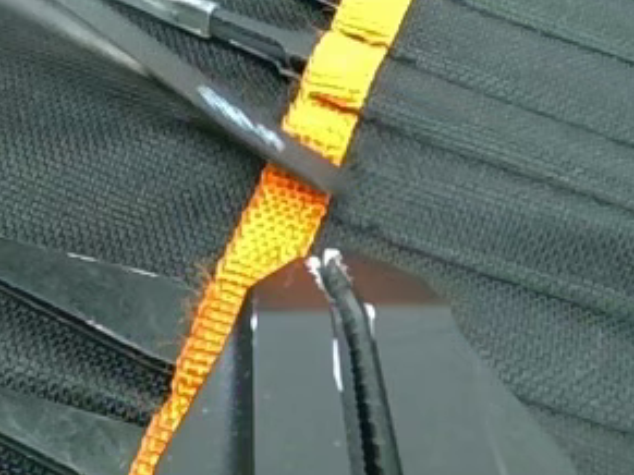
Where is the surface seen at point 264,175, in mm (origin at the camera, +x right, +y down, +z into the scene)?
(-8, -9, 121)

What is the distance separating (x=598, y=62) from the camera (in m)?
0.141

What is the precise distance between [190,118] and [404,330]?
6.0cm

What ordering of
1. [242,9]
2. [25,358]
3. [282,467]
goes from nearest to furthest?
[282,467] → [25,358] → [242,9]

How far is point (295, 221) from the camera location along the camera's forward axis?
0.385 ft

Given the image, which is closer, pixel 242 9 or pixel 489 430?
pixel 489 430

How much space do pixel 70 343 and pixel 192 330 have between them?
0.016 meters

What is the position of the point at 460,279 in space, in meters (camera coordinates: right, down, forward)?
(0.019, 0.006, 0.116)

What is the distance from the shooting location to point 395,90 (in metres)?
0.131

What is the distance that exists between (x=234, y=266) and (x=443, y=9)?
0.061 metres

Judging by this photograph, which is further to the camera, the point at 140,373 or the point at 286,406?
the point at 140,373

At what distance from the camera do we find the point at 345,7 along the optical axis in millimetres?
139

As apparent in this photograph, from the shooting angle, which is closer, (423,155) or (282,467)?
(282,467)

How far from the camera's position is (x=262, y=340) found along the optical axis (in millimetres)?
72

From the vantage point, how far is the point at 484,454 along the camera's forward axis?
0.212 feet

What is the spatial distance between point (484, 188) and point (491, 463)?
0.064 m

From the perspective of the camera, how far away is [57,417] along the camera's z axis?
0.327 ft

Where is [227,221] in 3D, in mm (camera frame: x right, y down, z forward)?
(-12, -2, 117)

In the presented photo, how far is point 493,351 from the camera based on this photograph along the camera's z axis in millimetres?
111

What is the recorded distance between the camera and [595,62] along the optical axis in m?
0.141

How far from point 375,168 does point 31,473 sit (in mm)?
62

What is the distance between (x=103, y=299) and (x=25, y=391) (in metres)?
0.015

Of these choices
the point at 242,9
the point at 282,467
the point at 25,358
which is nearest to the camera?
the point at 282,467
